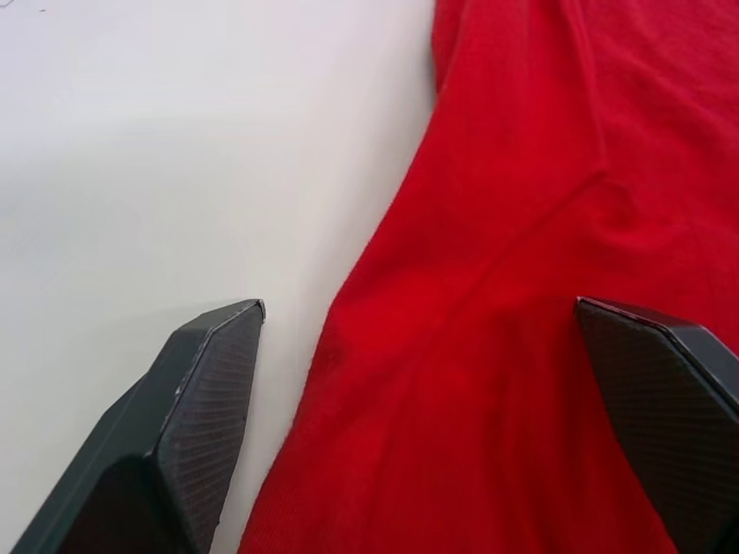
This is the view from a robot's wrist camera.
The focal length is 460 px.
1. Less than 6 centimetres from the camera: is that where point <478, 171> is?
no
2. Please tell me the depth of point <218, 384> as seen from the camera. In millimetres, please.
approximately 71 millimetres
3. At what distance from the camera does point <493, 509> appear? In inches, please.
approximately 3.4 inches
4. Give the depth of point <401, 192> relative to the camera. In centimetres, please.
approximately 10.3 centimetres
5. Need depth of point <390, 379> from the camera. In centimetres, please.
approximately 8.9 centimetres
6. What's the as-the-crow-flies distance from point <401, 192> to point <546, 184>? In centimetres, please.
approximately 3.9 centimetres
